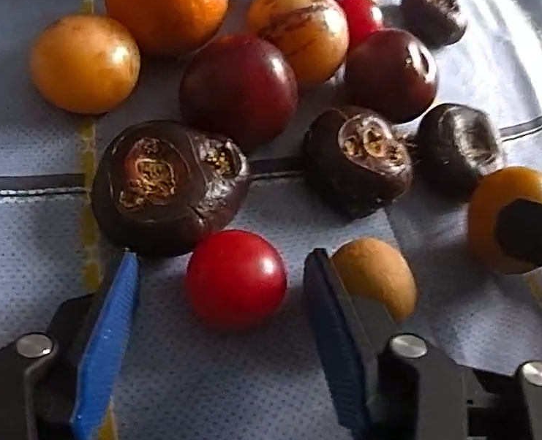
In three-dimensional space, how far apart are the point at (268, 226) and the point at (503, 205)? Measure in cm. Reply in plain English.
Just about 7.9 centimeters.

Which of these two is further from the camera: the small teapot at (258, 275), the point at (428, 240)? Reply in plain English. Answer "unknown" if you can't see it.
unknown

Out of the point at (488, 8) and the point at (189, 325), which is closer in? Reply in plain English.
The point at (189, 325) sits closer.

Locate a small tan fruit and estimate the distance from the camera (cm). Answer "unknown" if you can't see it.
(377, 278), 12.1 centimeters

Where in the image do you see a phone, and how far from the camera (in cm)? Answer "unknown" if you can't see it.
unknown

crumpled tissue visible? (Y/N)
N.

